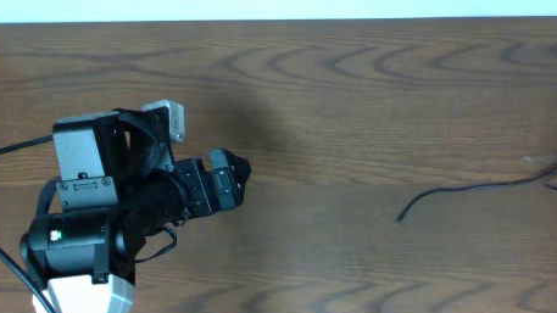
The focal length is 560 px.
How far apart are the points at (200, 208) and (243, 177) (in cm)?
7.4
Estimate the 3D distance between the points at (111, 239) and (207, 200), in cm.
15.8
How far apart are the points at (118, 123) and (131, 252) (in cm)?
12.6
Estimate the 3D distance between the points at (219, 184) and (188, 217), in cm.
5.1
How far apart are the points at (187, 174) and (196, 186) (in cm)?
1.7
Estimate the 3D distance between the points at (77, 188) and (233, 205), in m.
0.17
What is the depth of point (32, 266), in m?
0.44
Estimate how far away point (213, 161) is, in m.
0.61
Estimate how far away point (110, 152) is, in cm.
50.5
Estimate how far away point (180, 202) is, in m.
0.59
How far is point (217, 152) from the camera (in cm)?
60.3
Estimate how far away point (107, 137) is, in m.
0.50
